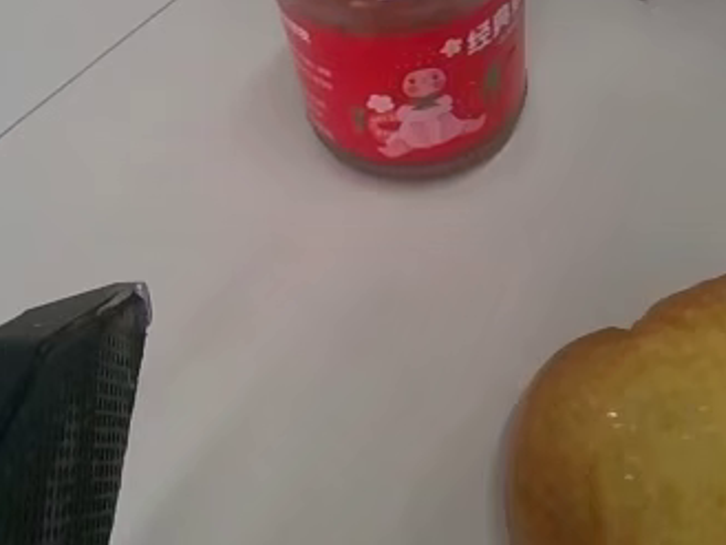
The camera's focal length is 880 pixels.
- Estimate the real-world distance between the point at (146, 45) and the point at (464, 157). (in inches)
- Straight line: 4.4 inches.
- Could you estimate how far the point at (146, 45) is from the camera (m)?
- The camera is 0.266 metres from the point at (146, 45).
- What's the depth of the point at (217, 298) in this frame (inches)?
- 8.2 inches from the camera.
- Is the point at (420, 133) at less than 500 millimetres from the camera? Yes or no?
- Yes.
